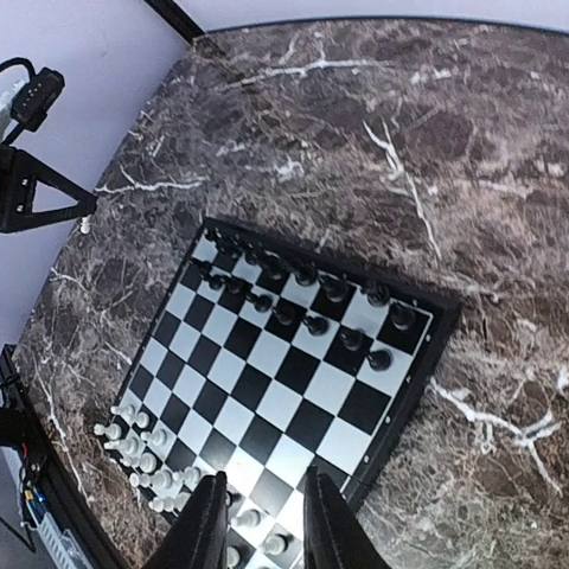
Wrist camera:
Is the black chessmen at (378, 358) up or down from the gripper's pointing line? In gripper coordinates, the vertical direction toward the black chessmen at (378, 358) is down.
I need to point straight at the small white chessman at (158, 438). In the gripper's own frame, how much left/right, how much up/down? Go 10.2 cm to the left and 20.1 cm down.
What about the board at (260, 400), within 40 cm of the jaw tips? Yep
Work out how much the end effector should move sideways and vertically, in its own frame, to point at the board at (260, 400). In the gripper frame, pointing the fingers straight at the board at (260, 400) calls for a shift of 0.4 cm to the left and 13.7 cm down.
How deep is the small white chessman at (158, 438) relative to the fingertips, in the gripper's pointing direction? Around 20.2 cm to go.
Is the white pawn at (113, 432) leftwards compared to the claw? Yep
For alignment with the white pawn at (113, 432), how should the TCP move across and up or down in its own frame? To line the gripper up with the white pawn at (113, 432) in its own frame, it should move 16.3 cm to the left and 22.6 cm down.
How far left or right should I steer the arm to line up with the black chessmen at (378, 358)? Should be 7.9 cm to the right.
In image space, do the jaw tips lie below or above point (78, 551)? The jaw tips appear above point (78, 551) in the photo.
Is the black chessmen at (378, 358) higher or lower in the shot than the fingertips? The black chessmen at (378, 358) is higher in the shot.
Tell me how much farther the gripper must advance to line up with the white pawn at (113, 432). Still 22.8 cm.
